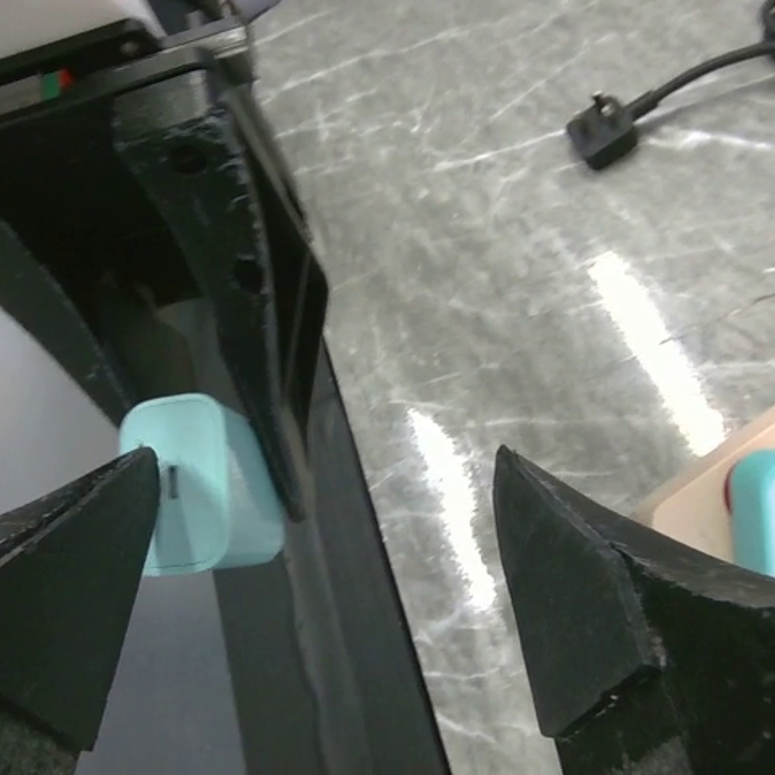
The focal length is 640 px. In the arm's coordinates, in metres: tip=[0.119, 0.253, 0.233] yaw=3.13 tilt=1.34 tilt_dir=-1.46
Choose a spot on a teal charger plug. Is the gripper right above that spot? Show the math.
Teal charger plug: at (220, 515)
Where the gripper would land: (534, 582)
Offset right in the picture ≈ -0.022 m
Offset up in the picture ≈ -0.012 m, ignoring height (the point only appears above the landing spot because of the viewpoint)
Picture right, in the arm's axes = (cos(yaw), sin(yaw)) = (cos(3.13), sin(3.13)) = (-1.000, 0.012)
Picture up, in the arm's axes = (-sin(yaw), cos(yaw)) = (-0.012, -1.000)
Move = offset right × picture right + offset up × picture up = -0.022 × (-1.000, 0.012) + (-0.012) × (-0.012, -1.000) = (0.022, 0.012) m
Target = tip + move = (0.119, 0.253) + (0.022, 0.012) = (0.141, 0.265) m
Distance to move = √(0.022² + 0.012²) = 0.025 m
Lined up (within 0.02 m)? 0.025 ≥ 0.02, so no
